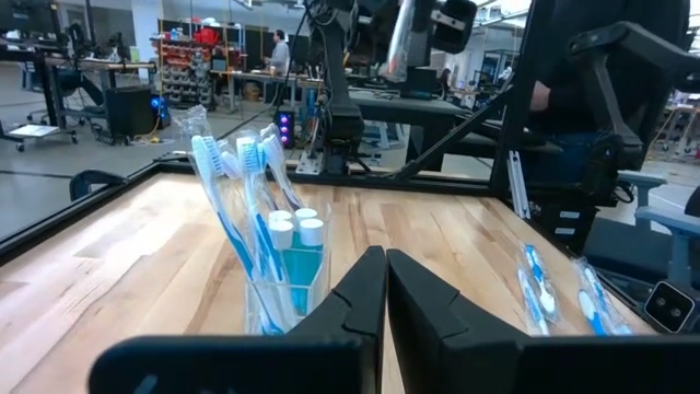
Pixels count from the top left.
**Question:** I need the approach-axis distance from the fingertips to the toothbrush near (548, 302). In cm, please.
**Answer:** 24.3 centimeters forward.

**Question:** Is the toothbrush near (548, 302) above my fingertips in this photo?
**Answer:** No.

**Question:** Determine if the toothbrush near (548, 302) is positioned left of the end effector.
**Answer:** no

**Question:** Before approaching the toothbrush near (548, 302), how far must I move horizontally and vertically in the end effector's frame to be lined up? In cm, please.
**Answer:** 21.2 centimeters right, then 19.0 centimeters down.

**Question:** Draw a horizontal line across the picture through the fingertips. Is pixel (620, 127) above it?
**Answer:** Yes.

